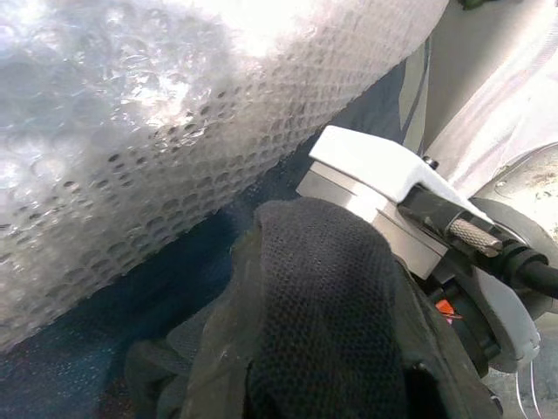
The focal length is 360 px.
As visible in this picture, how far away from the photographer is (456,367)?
0.203 ft

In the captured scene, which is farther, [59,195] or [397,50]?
[397,50]

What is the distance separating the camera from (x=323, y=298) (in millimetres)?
61

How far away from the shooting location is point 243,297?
65mm

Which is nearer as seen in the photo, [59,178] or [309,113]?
[59,178]

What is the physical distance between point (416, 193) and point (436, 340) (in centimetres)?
4.3

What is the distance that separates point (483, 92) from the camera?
1.295 feet

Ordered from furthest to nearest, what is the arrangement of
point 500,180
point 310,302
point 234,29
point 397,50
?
point 397,50 > point 500,180 > point 234,29 > point 310,302

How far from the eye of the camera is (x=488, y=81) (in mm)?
390

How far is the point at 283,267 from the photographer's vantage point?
6.4 centimetres

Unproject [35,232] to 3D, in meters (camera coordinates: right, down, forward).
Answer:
(-0.074, 0.008, 0.105)

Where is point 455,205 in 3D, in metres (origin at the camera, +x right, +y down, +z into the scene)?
(0.043, 0.000, 0.086)

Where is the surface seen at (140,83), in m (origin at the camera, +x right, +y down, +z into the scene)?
(-0.039, -0.034, 0.097)

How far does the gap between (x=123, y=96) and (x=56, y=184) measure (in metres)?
0.031

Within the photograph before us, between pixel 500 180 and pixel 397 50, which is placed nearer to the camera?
pixel 500 180

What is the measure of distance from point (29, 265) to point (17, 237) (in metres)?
0.014

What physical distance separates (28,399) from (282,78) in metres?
0.182

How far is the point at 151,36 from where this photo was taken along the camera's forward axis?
0.093 metres

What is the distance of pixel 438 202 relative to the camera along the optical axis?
0.088 metres

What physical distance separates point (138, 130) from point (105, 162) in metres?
0.014

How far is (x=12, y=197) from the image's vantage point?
0.304ft

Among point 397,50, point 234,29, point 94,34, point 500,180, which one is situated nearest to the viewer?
point 94,34
